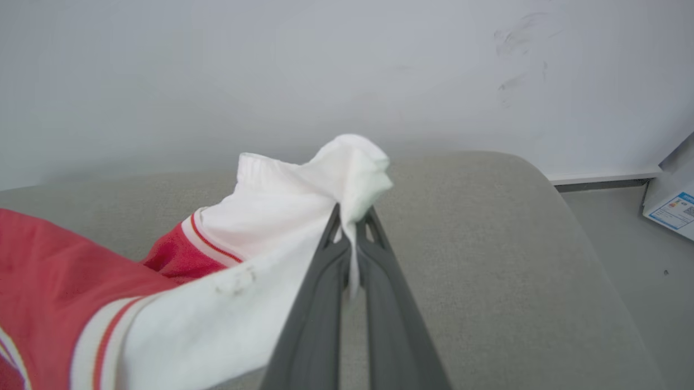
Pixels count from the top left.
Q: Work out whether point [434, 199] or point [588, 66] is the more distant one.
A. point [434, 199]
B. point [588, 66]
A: B
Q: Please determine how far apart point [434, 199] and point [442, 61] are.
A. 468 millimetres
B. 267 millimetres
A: B
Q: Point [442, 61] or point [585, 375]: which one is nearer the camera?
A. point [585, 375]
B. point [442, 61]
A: A
